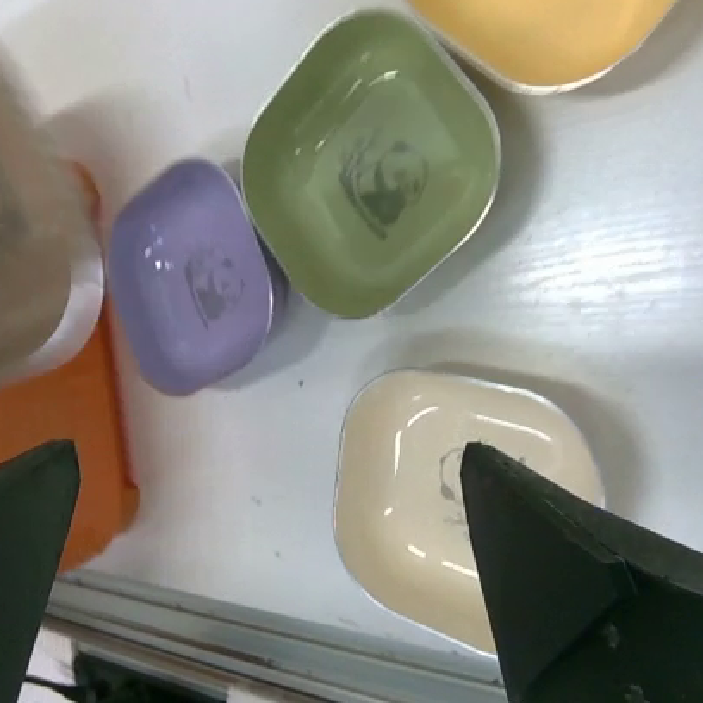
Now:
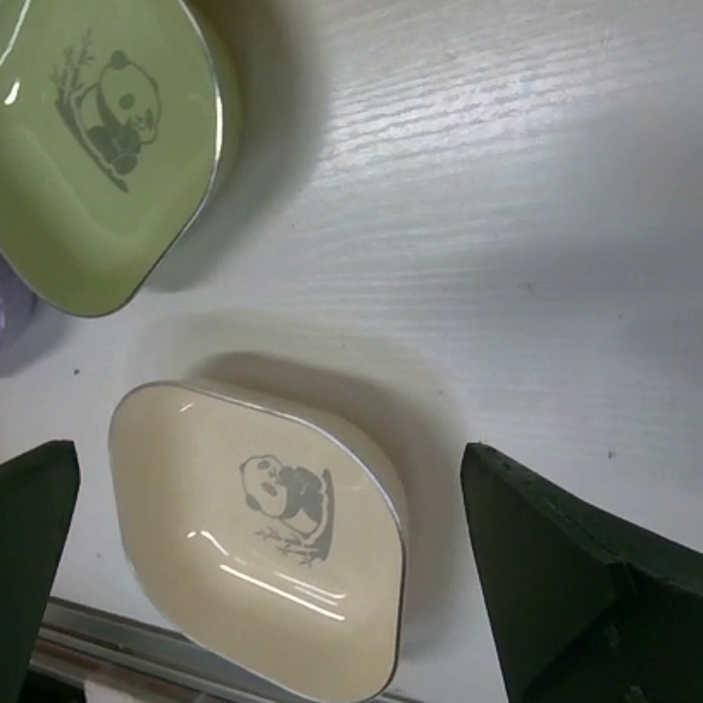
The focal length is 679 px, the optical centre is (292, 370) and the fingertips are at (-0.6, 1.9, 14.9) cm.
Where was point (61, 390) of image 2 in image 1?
[281, 398]
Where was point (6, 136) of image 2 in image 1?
[295, 195]
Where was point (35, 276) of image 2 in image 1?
[307, 287]
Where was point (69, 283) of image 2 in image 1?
[333, 295]
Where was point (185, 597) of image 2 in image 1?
[373, 573]
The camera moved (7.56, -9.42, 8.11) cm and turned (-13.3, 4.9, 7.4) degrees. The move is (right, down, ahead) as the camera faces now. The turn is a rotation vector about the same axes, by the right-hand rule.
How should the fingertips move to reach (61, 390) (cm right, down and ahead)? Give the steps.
Same point in image 1: (281, 398)
Lens distortion: small
Without the rotation = (281, 398) rotated by (13.3, -4.9, -7.4) degrees = (215, 244)
Parallax in x = 215 − 61 = 154 px
Pixels from centre = 215 − 292 = -77 px
Depth = (focal length × move right − pixels from centre × move ahead) / parallax = (679 × 7.56 − (-77) × 8.11) / 154 = (5133.24 − (-624.47)) / 154 = 5757.71 / 154 = 37.4 cm
Right of the camera = (x − centre x) × depth / focal length = (61 − 292) × 37.4 / 679 = -12.7 cm
Down from the camera = (y − centre y) × depth / focal length = (390 − 370) × 37.4 / 679 = 1.1 cm
From the fingertips = (right, down, depth) − fingertips = (-12.7, 1.1, 37.4) − (-0.6, 1.9, 14.9) = (-12.1, -0.8, 22.5) cm
Between the fingers? no
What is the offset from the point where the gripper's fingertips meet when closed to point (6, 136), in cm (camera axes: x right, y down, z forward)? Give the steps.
Same point in image 1: (295, 195)
Lens distortion: small
Without the rotation = (295, 195) rotated by (13.3, -4.9, -7.4) degrees = (198, 17)
Parallax in x = 198 − 6 = 192 px
Pixels from centre = 198 − 292 = -94 px
Depth = (focal length × move right − pixels from centre × move ahead) / parallax = (679 × 7.56 − (-94) × 8.11) / 192 = (5133.24 − (-762.34)) / 192 = 5895.58 / 192 = 30.7 cm
Right of the camera ≈ -13.1 cm
Down from the camera ≈ -10.7 cm
From the fingertips = (right, down, depth) − fingertips = (-13.1, -10.7, 30.7) − (-0.6, 1.9, 14.9) = (-12.5, -12.6, 15.8) cm
Between the fingers? no
